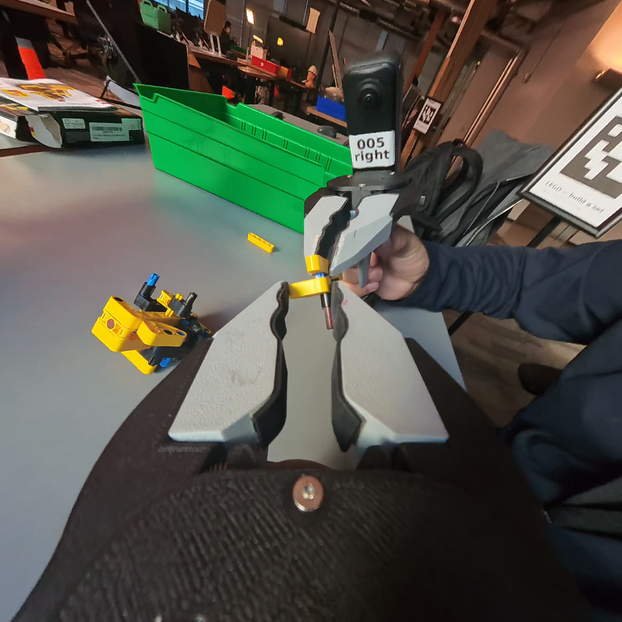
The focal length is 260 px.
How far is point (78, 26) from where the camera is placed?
3.323 m

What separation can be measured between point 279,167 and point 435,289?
261 mm

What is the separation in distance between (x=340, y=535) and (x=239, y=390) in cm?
4.2

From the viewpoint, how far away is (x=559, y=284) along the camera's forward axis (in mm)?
324

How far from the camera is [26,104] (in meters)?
0.327

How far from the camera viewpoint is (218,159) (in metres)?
0.369

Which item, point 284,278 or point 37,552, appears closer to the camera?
point 37,552

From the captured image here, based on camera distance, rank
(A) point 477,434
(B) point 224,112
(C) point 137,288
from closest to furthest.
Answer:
1. (A) point 477,434
2. (C) point 137,288
3. (B) point 224,112

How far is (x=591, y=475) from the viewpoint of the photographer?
0.224 m

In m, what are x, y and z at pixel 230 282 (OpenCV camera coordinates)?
(-0.083, -0.029, 0.271)

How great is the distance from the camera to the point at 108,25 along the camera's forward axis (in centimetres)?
243.4

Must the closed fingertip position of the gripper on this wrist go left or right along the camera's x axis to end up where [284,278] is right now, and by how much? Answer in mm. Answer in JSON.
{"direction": "left", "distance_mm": 30}

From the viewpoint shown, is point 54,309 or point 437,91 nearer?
point 54,309

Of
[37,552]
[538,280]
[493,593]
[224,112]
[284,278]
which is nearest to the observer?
[493,593]

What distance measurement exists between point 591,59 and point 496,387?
489.1 cm

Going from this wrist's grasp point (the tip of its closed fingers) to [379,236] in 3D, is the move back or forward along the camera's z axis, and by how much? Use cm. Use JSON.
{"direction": "forward", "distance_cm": 1.9}

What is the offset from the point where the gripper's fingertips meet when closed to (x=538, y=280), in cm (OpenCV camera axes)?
(29.9, -2.5, 19.0)

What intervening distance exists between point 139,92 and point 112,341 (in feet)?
1.260

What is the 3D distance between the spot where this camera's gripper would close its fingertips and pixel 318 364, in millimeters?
97

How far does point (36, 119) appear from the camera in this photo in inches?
13.07

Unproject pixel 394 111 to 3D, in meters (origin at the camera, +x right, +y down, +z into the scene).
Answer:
(0.065, -0.157, 0.206)

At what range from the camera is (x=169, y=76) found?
242.0 centimetres

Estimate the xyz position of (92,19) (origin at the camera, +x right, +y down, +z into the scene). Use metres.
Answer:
(-2.511, -3.344, 2.995)

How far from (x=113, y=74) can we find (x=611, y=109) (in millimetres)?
3423

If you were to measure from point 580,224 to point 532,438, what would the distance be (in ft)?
2.463

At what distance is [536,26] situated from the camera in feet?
14.029

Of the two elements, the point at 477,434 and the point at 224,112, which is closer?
the point at 477,434
